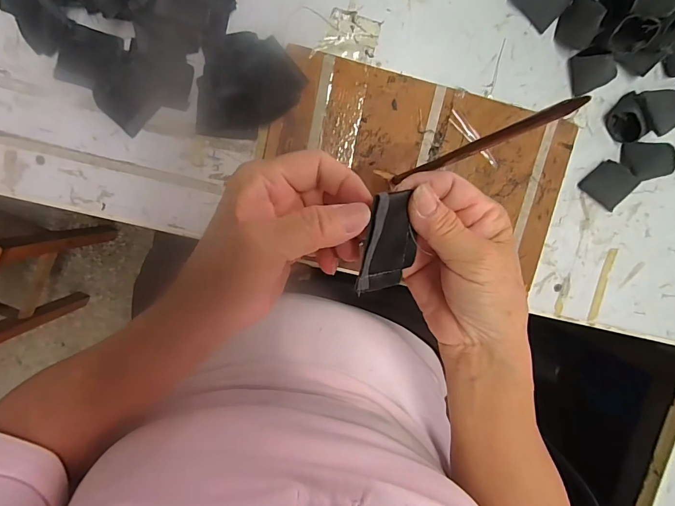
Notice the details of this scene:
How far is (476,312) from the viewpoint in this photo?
21.3cm

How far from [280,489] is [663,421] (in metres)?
0.469

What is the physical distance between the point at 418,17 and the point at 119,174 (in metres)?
0.300

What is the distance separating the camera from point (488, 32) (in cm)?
34.7

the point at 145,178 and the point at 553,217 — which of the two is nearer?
the point at 145,178

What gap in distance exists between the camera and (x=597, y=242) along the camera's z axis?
1.256 ft

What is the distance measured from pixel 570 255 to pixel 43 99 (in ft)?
1.653

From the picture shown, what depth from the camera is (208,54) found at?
321 millimetres

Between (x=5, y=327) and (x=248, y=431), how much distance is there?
844 millimetres

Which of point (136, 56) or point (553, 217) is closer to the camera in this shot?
point (136, 56)

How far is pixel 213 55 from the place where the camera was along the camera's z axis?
321 mm

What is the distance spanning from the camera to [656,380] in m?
0.463

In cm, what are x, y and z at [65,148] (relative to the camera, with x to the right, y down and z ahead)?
(-23.6, -9.1, 32.8)

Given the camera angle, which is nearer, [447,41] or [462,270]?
[462,270]

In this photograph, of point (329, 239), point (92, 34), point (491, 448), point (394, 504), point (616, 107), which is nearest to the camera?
point (329, 239)

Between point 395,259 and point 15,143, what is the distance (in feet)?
1.119

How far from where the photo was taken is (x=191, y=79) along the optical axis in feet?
1.072

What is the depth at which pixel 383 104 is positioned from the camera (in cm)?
33.6

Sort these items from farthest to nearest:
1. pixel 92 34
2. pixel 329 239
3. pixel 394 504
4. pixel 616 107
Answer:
pixel 616 107 → pixel 92 34 → pixel 394 504 → pixel 329 239

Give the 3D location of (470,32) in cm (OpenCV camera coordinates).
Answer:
(12.0, -20.0, 34.7)

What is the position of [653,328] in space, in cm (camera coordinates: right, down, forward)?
(32.8, 7.8, 40.1)

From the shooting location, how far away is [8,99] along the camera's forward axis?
32.1 cm

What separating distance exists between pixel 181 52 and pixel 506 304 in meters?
0.318
